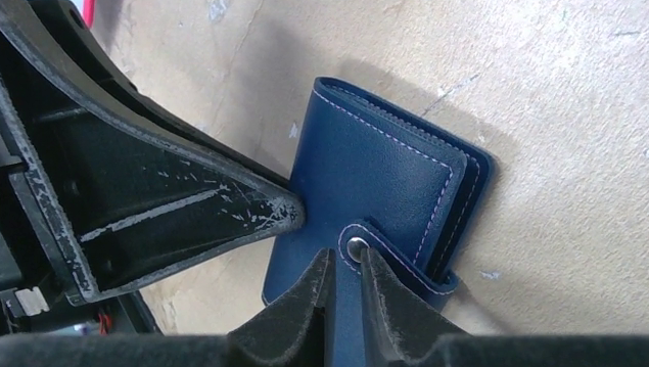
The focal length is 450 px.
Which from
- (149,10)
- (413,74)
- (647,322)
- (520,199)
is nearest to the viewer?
(647,322)

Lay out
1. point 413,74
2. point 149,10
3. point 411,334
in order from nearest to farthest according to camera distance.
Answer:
point 411,334 → point 413,74 → point 149,10

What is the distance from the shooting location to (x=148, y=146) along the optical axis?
0.158 meters

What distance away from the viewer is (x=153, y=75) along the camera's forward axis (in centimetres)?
30.4

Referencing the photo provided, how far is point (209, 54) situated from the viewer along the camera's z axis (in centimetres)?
25.0

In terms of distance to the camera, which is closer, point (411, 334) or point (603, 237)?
point (411, 334)

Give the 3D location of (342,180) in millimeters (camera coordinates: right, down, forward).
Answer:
(7, -1, 166)

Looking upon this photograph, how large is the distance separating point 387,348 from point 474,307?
8.8 centimetres

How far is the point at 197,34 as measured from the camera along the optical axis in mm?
256

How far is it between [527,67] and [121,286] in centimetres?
15.0

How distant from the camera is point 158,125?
175 mm

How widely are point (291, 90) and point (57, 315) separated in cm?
32.3

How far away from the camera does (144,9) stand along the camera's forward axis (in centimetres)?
30.3

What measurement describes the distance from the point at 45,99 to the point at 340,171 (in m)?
0.097

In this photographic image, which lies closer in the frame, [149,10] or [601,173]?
[601,173]

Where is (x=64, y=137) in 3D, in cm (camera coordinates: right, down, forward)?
(-8.4, -1.5, 15.0)

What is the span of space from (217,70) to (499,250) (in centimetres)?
17.7

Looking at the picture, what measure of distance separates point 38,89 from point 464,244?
143 millimetres

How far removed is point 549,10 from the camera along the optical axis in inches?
4.68

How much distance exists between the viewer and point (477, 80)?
0.447ft

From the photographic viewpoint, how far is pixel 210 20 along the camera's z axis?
24.6 centimetres

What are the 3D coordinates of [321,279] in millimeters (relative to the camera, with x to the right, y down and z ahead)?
(-1, 24, 111)

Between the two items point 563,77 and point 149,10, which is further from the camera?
point 149,10
